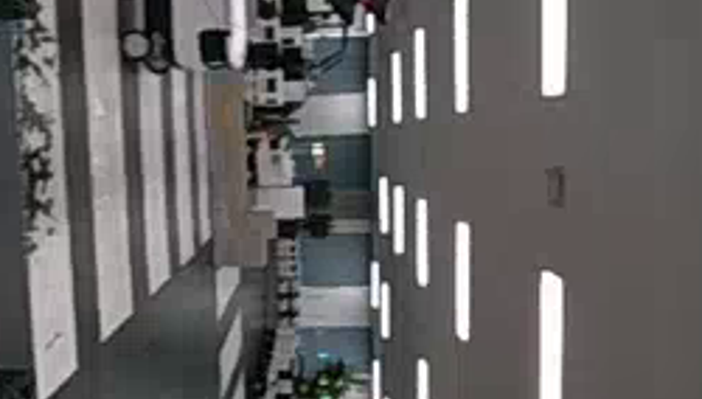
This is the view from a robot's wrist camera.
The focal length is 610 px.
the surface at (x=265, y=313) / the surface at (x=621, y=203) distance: 33.4 feet.
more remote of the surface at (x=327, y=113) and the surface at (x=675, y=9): The surface at (x=327, y=113).
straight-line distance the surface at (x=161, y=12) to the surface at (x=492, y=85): 10.1 feet.
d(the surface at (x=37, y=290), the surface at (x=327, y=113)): 37.5 feet.
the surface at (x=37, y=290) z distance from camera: 7.6 feet.
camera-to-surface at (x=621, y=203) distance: 11.0 feet.
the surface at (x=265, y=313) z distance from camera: 41.7 feet.
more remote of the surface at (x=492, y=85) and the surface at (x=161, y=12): The surface at (x=492, y=85).
